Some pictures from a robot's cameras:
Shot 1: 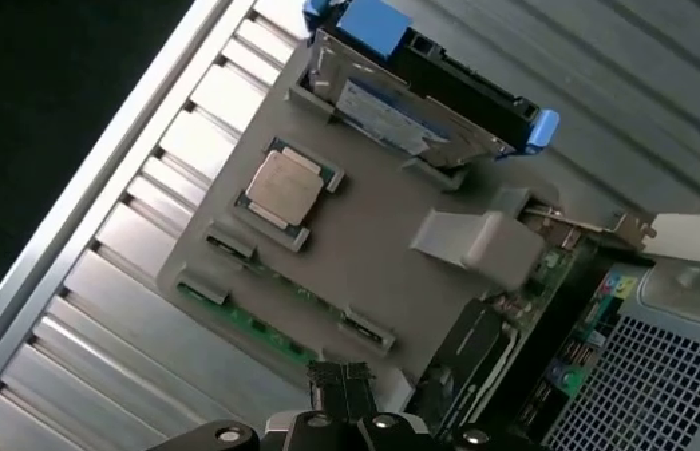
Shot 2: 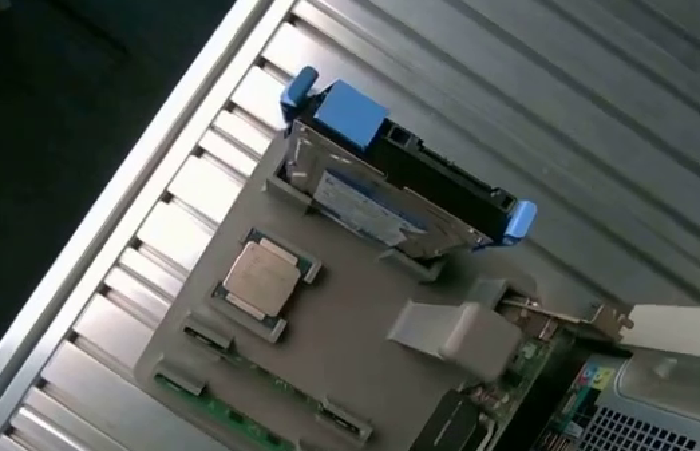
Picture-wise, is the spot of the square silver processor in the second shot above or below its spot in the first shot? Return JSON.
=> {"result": "below"}
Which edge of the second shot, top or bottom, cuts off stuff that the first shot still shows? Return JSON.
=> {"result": "bottom"}
